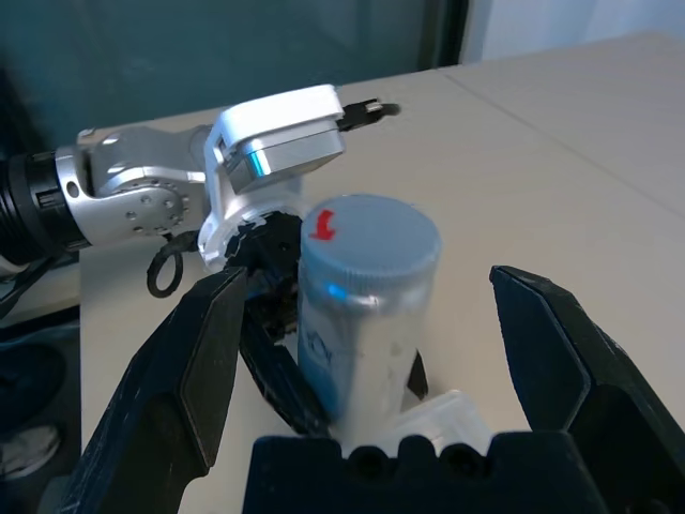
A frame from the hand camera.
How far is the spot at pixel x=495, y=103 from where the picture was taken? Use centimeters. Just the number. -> 73.7
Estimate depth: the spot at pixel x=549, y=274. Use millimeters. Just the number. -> 413
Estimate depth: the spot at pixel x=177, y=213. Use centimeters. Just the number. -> 27.6
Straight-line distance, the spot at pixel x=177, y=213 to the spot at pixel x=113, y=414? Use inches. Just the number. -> 8.6
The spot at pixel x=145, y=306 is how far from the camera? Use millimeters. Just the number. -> 376
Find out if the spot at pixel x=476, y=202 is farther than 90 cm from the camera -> no
